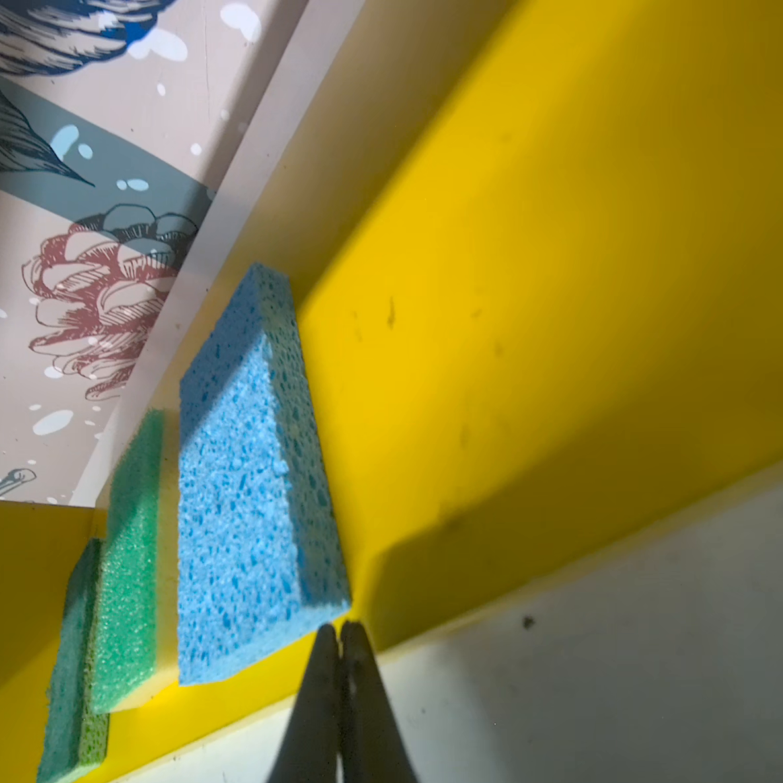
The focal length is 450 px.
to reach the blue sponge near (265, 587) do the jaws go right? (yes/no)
no
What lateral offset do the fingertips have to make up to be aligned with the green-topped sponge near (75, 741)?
5.4 in to the left
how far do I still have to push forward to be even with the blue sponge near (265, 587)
0.6 in
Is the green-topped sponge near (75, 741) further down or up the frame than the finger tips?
down
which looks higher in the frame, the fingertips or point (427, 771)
the fingertips
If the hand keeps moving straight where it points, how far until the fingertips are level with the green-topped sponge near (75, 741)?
2.6 in
